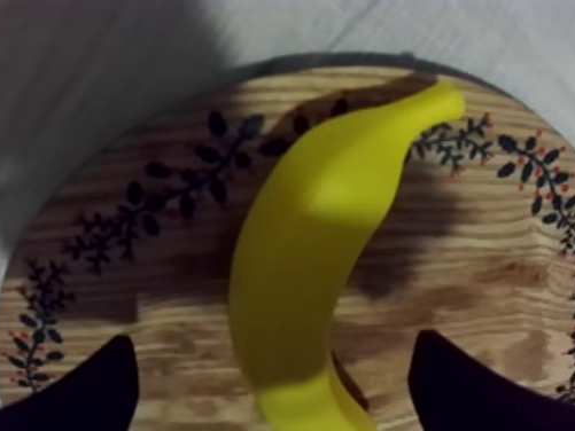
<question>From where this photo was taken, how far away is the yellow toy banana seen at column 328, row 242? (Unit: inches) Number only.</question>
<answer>5</answer>
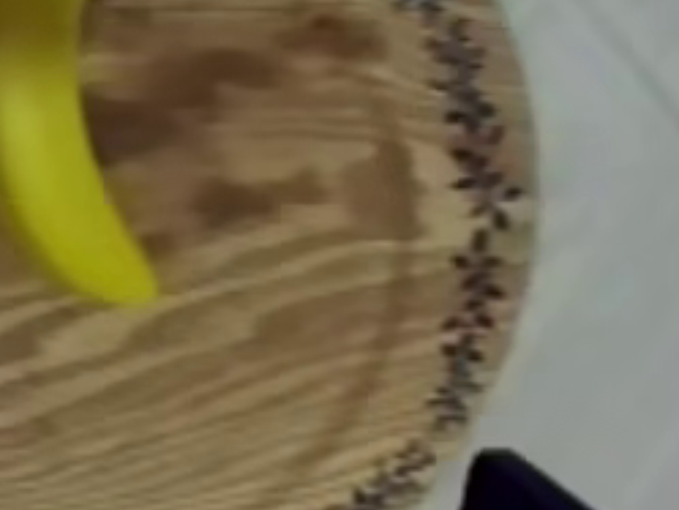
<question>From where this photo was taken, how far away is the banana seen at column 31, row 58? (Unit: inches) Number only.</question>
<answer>10</answer>
